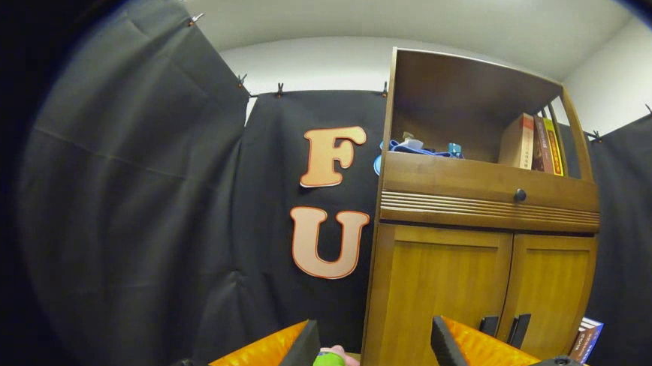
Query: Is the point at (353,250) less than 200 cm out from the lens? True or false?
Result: true
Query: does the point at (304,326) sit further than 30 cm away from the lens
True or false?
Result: false
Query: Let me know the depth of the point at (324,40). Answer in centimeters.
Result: 207.7 cm
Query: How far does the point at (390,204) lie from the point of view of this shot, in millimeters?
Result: 454 mm
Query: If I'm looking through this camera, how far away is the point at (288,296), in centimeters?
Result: 97.6 cm
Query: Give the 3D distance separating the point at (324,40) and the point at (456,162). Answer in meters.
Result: 2.318 m
